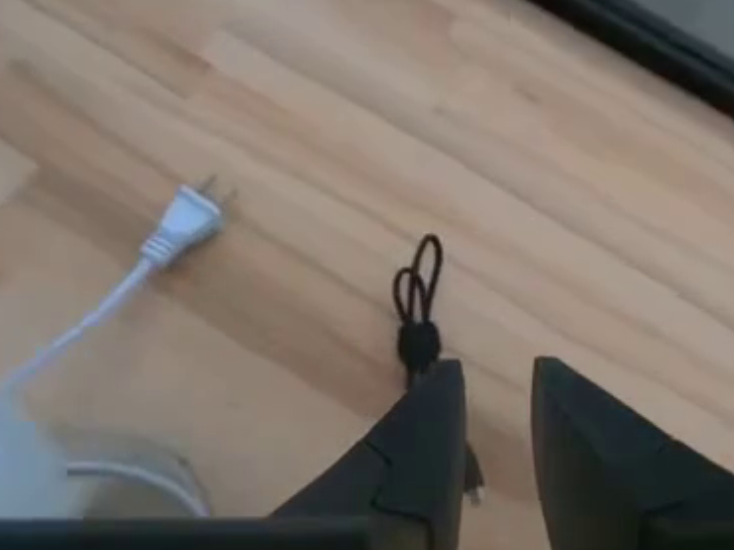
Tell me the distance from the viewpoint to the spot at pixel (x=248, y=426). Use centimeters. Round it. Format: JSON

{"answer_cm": 29}

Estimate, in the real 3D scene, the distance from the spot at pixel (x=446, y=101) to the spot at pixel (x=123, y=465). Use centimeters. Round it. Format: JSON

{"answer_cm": 25}

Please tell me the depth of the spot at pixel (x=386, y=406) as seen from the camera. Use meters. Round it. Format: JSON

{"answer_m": 0.30}

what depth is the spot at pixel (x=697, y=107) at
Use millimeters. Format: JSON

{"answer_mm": 382}

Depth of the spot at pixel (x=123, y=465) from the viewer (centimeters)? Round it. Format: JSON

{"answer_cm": 26}

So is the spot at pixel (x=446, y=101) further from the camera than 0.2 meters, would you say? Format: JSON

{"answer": true}

